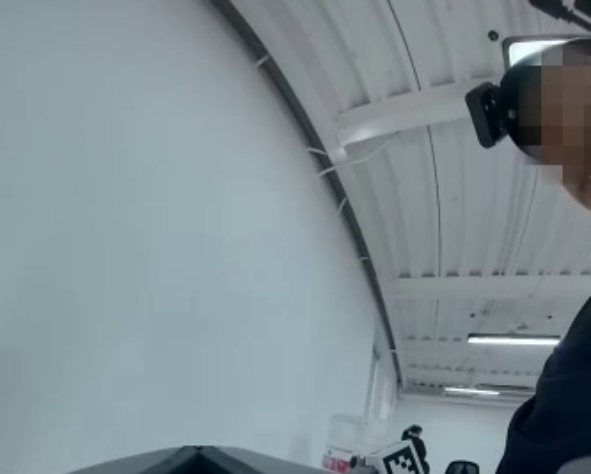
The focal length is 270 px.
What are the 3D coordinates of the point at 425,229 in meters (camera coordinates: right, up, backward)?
(1.133, 0.098, -2.486)

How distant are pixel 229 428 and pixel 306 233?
1.062 m

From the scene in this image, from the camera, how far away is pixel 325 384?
1.560m

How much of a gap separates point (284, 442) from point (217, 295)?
2.723ft

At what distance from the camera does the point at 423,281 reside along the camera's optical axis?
9.943 feet

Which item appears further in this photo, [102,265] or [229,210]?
[229,210]

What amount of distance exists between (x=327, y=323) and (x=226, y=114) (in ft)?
4.164

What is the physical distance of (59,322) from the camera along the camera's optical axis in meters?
0.351

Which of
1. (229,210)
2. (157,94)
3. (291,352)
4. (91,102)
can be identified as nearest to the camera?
(91,102)

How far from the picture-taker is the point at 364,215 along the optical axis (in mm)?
2191

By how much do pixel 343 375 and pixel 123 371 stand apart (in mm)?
1813

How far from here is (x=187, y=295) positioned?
674 millimetres

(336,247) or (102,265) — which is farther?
(336,247)

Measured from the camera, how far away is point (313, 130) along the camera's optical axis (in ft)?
5.803

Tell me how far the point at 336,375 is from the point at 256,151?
148.5cm

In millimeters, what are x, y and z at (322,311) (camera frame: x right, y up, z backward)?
(168, -427, -1592)

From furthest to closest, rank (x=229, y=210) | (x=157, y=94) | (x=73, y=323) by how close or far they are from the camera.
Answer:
1. (x=229, y=210)
2. (x=157, y=94)
3. (x=73, y=323)

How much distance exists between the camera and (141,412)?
1.481ft

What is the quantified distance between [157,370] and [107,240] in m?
0.336

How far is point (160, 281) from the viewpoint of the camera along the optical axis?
0.601 meters

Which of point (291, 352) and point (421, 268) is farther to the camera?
point (421, 268)

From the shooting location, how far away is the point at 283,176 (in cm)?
139.0

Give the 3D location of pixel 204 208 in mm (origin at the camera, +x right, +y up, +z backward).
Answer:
(-270, 96, -817)
